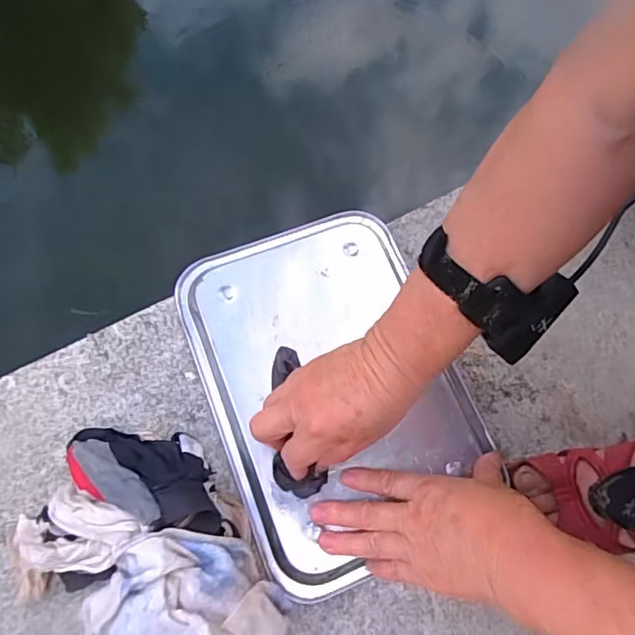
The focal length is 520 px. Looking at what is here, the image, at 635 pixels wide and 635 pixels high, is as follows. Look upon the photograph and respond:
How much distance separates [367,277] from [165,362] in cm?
20.2

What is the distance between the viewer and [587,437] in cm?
54.0

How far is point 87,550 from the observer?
1.247ft

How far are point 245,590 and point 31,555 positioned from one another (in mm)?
162

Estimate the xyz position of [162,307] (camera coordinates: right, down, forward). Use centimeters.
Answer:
(-14.7, -0.9, 49.1)

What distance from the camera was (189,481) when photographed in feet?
1.29

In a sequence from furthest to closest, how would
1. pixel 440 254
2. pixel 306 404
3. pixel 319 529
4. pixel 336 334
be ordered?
pixel 336 334, pixel 319 529, pixel 306 404, pixel 440 254

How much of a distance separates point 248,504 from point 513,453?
10.89 inches

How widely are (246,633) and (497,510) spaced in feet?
0.64

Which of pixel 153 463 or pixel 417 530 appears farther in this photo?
pixel 153 463

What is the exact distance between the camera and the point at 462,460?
0.44 metres

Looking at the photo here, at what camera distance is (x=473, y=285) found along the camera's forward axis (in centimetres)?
32.3

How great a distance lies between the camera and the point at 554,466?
499 mm

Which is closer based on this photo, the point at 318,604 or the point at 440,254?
the point at 440,254

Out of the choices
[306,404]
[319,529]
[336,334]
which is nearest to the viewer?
[306,404]

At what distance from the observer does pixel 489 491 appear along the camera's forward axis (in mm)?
362

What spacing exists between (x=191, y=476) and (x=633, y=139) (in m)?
0.36

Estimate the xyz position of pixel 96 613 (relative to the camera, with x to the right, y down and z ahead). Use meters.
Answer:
(-0.157, 0.210, 0.366)

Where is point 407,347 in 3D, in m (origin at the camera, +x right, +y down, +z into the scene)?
(0.061, 0.020, 0.356)

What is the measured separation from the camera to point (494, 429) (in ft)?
1.77

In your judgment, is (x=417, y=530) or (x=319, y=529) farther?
(x=319, y=529)

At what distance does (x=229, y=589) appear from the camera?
0.37 m

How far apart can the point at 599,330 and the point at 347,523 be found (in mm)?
375
